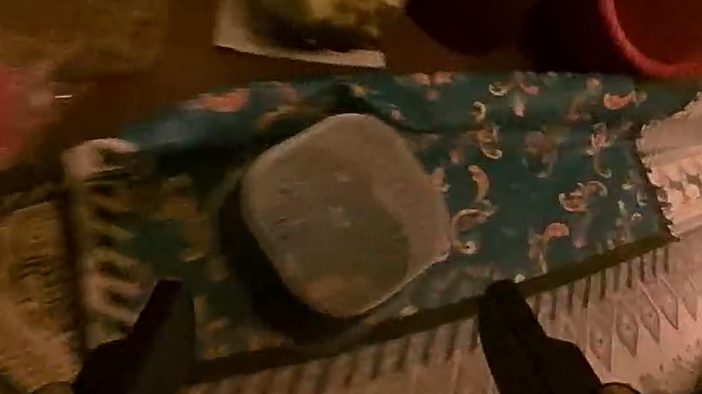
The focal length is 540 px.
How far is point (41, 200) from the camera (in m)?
0.17
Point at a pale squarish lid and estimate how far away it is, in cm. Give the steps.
Pixel: (345, 217)
Opposite edges: (293, 136), (399, 291)
Span in pixels = sqrt((399 - 293)^2 + (291 - 136)^2) = 188 px
Actual span ≈ 5.6 cm
Distance = focal length * actual span / span in pixels = 540 * 5.6 / 188 = 16.1 cm
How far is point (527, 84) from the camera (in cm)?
20.5
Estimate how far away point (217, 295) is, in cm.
17.4
